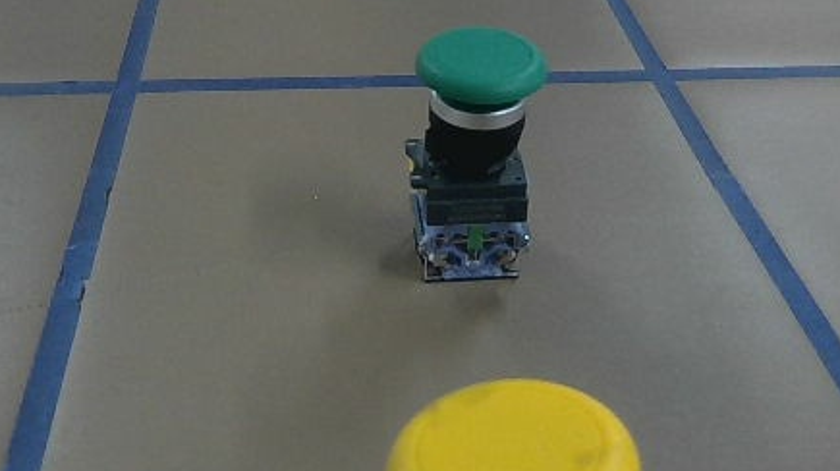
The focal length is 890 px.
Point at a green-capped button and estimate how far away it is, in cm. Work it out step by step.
Location: (479, 66)
Edge pixels: (418, 68), (547, 68)
Span in pixels = 547 − 418 = 129 px
Real span ≈ 3.8 cm
Distance from the camera = focal length × real span / span in pixels = 890 × 3.8 / 129 = 26.2 cm
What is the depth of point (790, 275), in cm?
31.0
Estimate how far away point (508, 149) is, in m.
0.273
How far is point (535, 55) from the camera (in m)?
0.264
